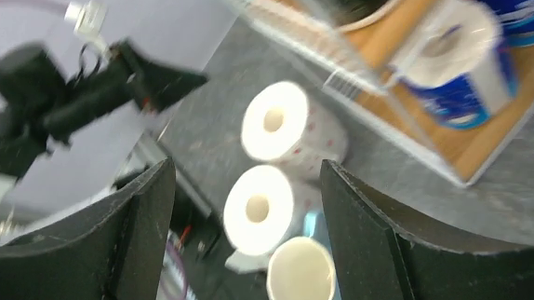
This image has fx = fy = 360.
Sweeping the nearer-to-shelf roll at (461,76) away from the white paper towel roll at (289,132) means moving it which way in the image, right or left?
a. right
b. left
a. right
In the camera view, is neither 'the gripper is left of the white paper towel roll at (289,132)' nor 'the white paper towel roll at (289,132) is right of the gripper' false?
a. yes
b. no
a. yes
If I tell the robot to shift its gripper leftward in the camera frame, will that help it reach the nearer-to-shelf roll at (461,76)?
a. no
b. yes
a. no
